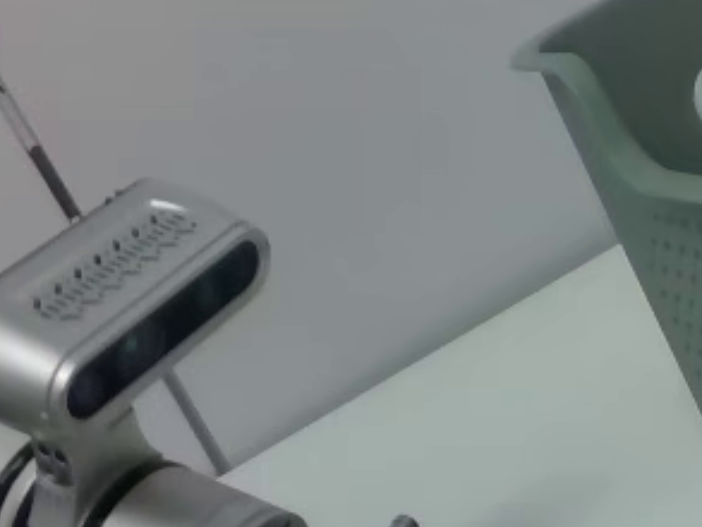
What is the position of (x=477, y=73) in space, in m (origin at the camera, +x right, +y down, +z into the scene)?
(0.078, -0.117, 0.893)

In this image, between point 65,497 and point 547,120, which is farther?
point 547,120

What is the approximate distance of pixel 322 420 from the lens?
2.872 feet

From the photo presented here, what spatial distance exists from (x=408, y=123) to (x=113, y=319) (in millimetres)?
508

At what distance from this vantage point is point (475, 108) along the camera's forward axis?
2.945 ft

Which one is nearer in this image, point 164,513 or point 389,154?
point 164,513

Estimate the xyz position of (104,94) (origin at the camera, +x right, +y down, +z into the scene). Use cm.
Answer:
(-13.6, -9.4, 84.4)

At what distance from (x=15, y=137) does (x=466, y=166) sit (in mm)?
262

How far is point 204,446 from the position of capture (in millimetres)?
898

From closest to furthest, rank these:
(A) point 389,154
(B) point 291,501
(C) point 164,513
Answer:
(C) point 164,513 → (B) point 291,501 → (A) point 389,154

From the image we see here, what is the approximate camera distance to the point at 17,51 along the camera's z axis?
830 mm

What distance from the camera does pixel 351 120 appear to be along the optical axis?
2.888ft

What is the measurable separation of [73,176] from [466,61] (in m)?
0.24

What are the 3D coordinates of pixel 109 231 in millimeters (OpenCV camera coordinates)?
(-69, -9, 432)

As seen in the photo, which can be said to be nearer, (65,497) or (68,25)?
(65,497)

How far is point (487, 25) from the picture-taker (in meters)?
0.89

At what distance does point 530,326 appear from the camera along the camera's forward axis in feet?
2.79

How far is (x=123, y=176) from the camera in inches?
33.74

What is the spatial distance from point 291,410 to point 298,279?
0.08 meters

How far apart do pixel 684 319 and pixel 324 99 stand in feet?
1.49

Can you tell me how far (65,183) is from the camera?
85.0 centimetres

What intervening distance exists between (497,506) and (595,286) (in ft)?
0.82

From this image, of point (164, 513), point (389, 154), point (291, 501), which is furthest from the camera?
point (389, 154)
